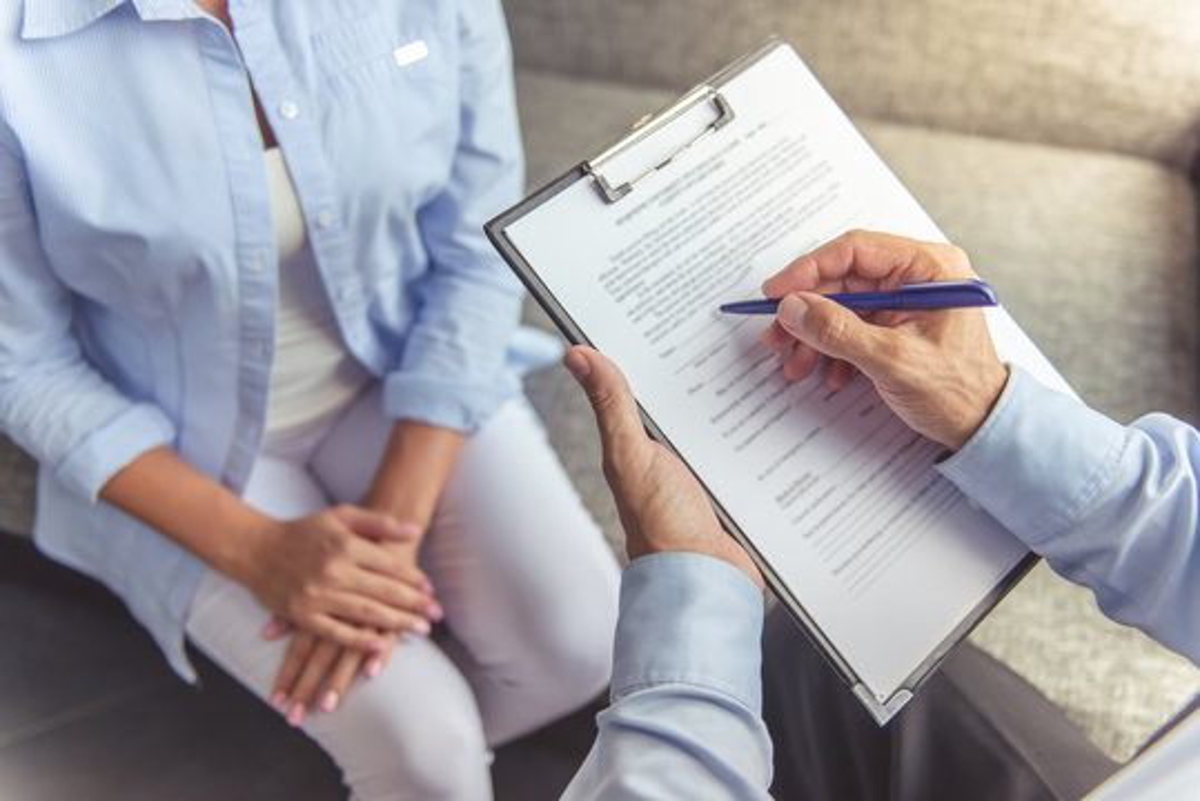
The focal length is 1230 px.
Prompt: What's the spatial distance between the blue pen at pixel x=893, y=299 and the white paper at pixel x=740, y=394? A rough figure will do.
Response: 3 inches.

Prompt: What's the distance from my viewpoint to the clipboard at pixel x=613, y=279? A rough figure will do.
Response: 24 inches.

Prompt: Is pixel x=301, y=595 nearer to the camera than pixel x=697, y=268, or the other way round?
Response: Pixel x=697, y=268.

